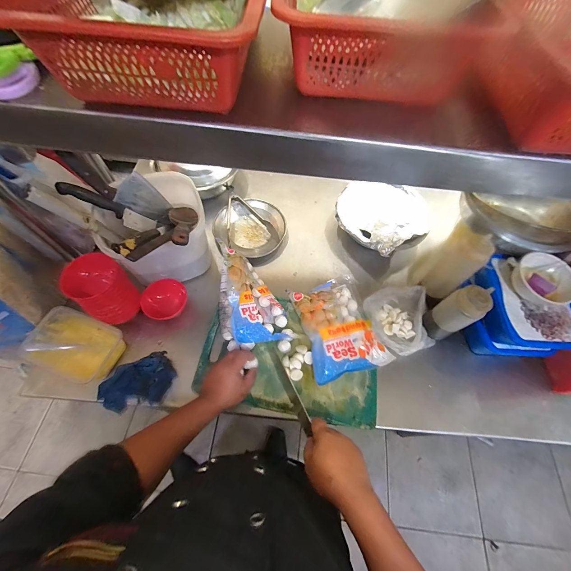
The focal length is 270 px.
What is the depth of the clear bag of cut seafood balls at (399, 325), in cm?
66.0
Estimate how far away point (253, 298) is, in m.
0.558
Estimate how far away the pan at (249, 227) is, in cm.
78.0
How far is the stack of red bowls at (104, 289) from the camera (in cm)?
57.8
